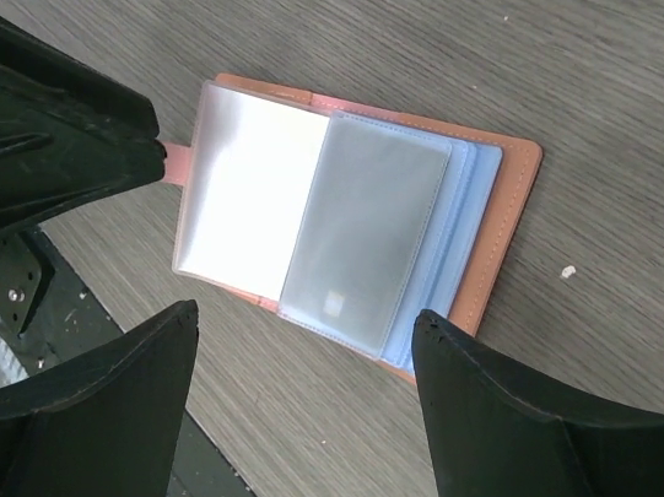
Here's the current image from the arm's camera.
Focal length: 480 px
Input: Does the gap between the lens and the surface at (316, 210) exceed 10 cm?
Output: yes
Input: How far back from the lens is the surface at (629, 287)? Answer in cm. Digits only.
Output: 16.6
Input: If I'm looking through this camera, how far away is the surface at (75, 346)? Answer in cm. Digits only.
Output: 32.0
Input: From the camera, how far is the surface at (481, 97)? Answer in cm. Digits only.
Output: 18.6
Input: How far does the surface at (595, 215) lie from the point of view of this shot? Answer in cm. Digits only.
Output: 17.0
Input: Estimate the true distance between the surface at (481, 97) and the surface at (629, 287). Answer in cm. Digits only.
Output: 8.6
